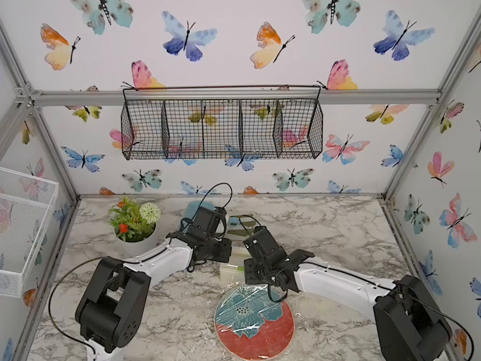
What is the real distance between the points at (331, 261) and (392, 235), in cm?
25.9
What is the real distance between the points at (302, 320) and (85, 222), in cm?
78.6
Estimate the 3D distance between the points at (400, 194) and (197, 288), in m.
0.819
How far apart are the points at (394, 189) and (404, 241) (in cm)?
19.7
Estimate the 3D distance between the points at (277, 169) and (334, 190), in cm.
25.1
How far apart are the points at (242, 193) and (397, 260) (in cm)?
57.5
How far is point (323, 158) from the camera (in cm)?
115.7
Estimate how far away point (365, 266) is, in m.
1.045
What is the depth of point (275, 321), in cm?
91.0
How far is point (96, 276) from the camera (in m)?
0.548
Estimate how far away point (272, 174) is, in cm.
120.9
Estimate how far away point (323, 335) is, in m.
0.901
